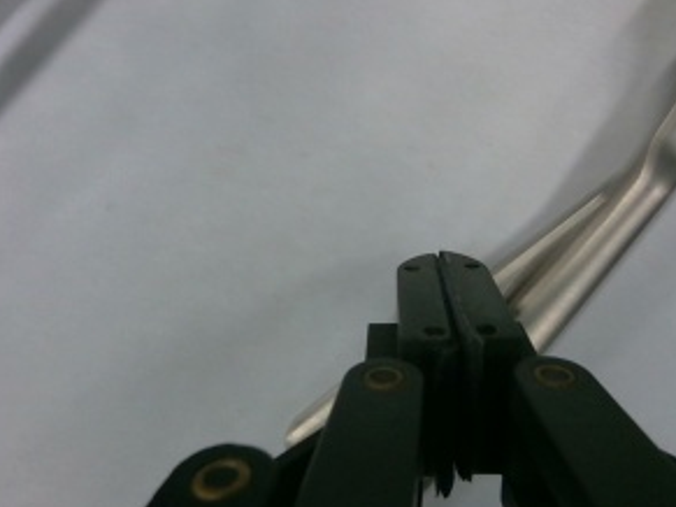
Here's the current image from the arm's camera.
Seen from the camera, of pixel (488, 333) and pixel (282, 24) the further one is pixel (282, 24).
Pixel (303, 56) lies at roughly 12.2 centimeters from the camera.
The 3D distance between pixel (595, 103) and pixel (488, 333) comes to 7.4 centimeters.
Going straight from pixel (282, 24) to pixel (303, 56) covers 0.9 centimeters.
